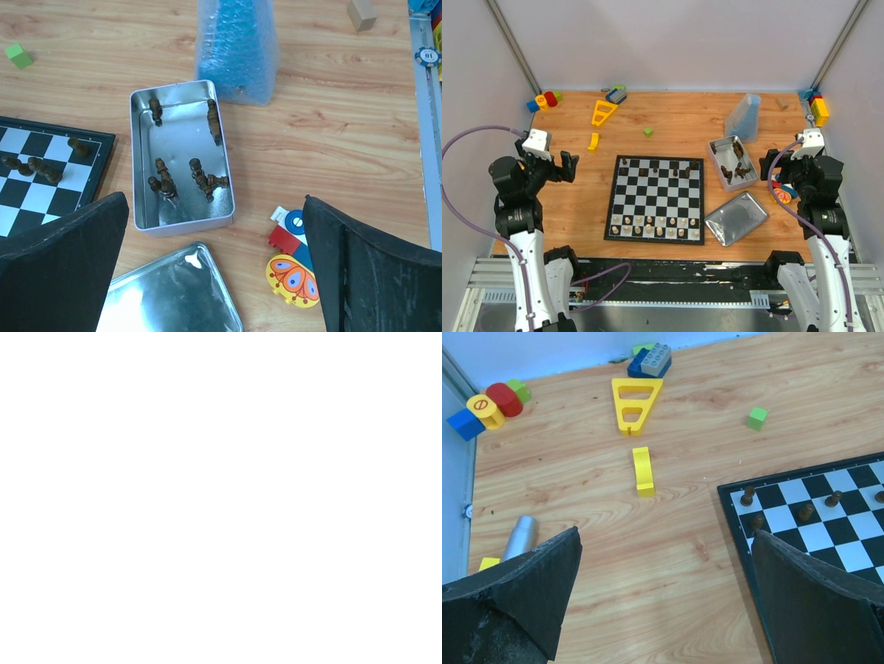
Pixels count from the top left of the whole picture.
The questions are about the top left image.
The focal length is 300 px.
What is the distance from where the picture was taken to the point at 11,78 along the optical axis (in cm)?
48.1

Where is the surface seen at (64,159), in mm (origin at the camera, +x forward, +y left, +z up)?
(397, 210, 9)

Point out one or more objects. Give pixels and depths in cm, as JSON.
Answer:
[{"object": "metal tin", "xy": [140, 166], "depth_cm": 38.9}, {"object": "flat lid", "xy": [170, 294], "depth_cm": 34.6}]

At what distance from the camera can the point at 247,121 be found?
429 mm

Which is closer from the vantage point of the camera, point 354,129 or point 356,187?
point 356,187

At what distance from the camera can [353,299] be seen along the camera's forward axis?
0.292 ft

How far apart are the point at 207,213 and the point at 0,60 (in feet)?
1.441

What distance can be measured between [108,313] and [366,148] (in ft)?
1.273

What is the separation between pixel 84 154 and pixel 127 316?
0.681ft

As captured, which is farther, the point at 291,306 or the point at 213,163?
the point at 213,163

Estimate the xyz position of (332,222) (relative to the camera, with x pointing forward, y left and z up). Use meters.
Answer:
(0.104, -0.040, -0.020)

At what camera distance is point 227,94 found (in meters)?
0.420

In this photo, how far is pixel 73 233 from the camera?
0.316 feet

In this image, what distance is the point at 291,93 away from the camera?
0.443m

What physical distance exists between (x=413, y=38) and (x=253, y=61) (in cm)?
32.8

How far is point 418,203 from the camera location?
37.2 centimetres

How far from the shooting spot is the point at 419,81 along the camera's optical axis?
458 millimetres

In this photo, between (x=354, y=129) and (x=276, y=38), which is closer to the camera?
(x=276, y=38)
